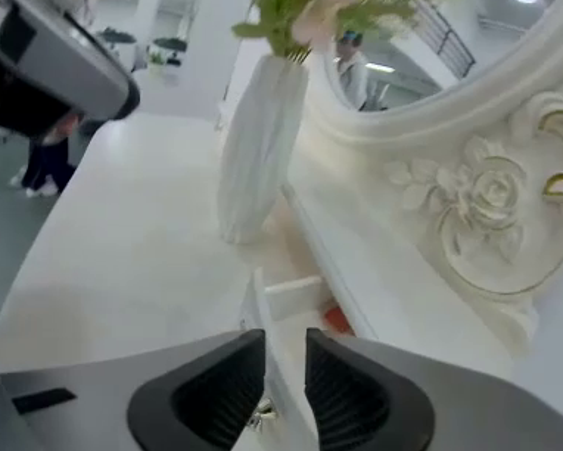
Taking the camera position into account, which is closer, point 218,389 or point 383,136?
point 218,389

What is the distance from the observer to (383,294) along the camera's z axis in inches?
6.29

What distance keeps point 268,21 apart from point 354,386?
0.211 m

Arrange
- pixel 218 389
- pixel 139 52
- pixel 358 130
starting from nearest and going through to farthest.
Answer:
pixel 218 389 < pixel 358 130 < pixel 139 52

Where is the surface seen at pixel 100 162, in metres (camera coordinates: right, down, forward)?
(-0.317, -0.108, 0.321)

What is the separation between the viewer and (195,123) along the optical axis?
0.594 metres

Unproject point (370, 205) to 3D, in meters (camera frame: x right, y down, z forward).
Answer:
(0.117, -0.026, 0.280)

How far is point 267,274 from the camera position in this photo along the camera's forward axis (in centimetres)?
25.4

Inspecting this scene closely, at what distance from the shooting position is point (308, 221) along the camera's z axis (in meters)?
0.207

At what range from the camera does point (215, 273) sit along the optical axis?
23.5cm

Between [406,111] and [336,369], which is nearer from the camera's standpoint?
[336,369]

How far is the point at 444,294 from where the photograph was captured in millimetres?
182

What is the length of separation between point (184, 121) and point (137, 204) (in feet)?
1.372

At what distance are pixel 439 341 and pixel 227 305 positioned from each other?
0.612ft

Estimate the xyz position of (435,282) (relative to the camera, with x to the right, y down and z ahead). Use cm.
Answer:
(15.4, 5.8, 19.4)

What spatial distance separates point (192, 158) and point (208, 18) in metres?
0.995

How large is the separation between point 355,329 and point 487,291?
0.141 metres

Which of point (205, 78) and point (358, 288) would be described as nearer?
point (358, 288)

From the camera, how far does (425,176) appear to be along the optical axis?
21.6 centimetres

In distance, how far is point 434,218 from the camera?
0.682 ft

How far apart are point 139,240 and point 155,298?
0.267 ft

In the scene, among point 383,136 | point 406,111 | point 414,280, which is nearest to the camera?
point 414,280

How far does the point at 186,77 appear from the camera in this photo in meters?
1.001
